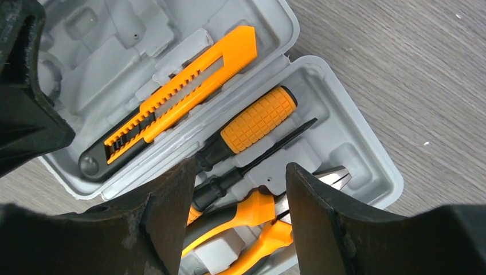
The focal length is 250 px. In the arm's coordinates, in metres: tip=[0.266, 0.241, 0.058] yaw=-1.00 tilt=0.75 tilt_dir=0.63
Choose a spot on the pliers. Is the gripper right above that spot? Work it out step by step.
Pliers: pixel (263, 208)
Spot straight below the gripper: (241, 157)
Error right in the picture: about 0.015 m
Error up in the picture: about -0.036 m
Picture right, in the arm's axes = (cos(yaw), sin(yaw)) = (cos(-1.00), sin(-1.00)) = (0.540, -0.841)
Picture up, in the arm's axes = (-sin(yaw), cos(yaw)) = (0.841, 0.540)
Move = error right * picture right + error up * picture up = 0.015 * (0.540, -0.841) + (-0.036) * (0.841, 0.540) = (-0.022, -0.032) m
Target = tip + move = (0.266, 0.241) + (-0.022, -0.032) = (0.244, 0.209) m
Distance to move = sqrt((-0.022)^2 + (-0.032)^2) = 0.039 m
Lined up (within 0.02 m)? 0.039 >= 0.02, so no
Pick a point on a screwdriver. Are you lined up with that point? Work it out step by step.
Screwdriver: pixel (257, 120)
Spot straight below the gripper: (241, 157)
Error right in the picture: about 0.010 m
Error up in the picture: about 0.027 m
Picture right, in the arm's axes = (cos(yaw), sin(yaw)) = (cos(-1.00), sin(-1.00)) = (0.540, -0.841)
Picture up, in the arm's axes = (-sin(yaw), cos(yaw)) = (0.841, 0.540)
Move = error right * picture right + error up * picture up = 0.010 * (0.540, -0.841) + 0.027 * (0.841, 0.540) = (0.028, 0.006) m
Target = tip + move = (0.266, 0.241) + (0.028, 0.006) = (0.294, 0.247) m
Distance to move = sqrt(0.028^2 + 0.006^2) = 0.029 m
Lined up (within 0.02 m)? 0.029 >= 0.02, so no
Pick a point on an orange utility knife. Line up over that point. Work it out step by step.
Orange utility knife: pixel (201, 78)
Spot straight below the gripper: (241, 157)
Error right in the picture: about -0.028 m
Error up in the picture: about 0.054 m
Picture right, in the arm's axes = (cos(yaw), sin(yaw)) = (cos(-1.00), sin(-1.00)) = (0.540, -0.841)
Picture up, in the arm's axes = (-sin(yaw), cos(yaw)) = (0.841, 0.540)
Move = error right * picture right + error up * picture up = -0.028 * (0.540, -0.841) + 0.054 * (0.841, 0.540) = (0.030, 0.053) m
Target = tip + move = (0.266, 0.241) + (0.030, 0.053) = (0.296, 0.294) m
Distance to move = sqrt(0.030^2 + 0.053^2) = 0.061 m
Lined up before the move (within 0.02 m)? 0.061 >= 0.02, so no
